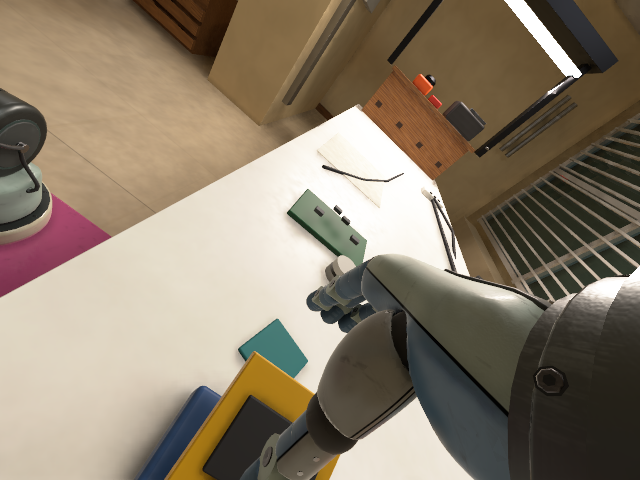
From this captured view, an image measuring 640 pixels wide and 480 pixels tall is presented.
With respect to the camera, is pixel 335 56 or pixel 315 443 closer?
pixel 315 443

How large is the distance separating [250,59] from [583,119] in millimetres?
4896

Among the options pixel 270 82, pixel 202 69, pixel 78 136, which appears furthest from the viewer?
pixel 202 69

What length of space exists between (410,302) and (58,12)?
316.6cm

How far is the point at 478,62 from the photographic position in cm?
385.1

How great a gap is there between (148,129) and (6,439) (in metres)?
1.990

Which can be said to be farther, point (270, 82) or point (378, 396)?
point (270, 82)

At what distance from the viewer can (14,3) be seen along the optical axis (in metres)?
1.668

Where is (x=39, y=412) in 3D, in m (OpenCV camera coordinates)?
(-0.283, 0.174, 0.257)

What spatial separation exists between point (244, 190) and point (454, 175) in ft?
16.415

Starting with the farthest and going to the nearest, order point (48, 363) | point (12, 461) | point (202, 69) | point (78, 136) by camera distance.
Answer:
1. point (202, 69)
2. point (78, 136)
3. point (48, 363)
4. point (12, 461)

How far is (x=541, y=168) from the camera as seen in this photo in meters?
4.290

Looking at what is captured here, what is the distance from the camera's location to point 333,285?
147 mm

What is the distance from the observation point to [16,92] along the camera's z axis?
4.319 ft

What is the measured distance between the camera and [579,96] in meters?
3.756

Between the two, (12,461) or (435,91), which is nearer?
(12,461)

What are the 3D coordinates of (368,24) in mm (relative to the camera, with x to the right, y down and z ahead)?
(699, -3105, 3665)

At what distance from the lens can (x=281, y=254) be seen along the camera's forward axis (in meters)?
0.613

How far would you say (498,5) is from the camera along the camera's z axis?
11.479 ft

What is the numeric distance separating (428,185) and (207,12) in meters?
2.768

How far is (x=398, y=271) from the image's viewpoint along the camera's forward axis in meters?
0.091

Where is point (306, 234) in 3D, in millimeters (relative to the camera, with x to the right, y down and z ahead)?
(-39, -16, 727)

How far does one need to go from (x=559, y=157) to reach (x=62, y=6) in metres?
6.266
